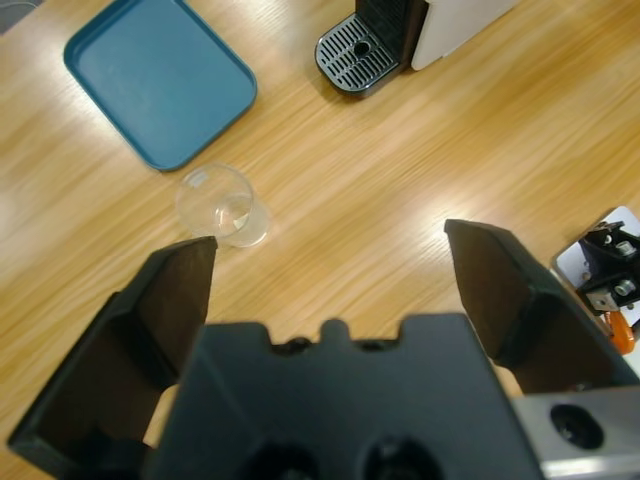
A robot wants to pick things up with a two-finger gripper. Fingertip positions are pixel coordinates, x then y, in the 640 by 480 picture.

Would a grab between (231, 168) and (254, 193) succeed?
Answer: No

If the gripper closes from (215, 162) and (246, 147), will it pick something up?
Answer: No

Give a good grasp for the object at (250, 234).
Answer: [[240, 212], [274, 215]]

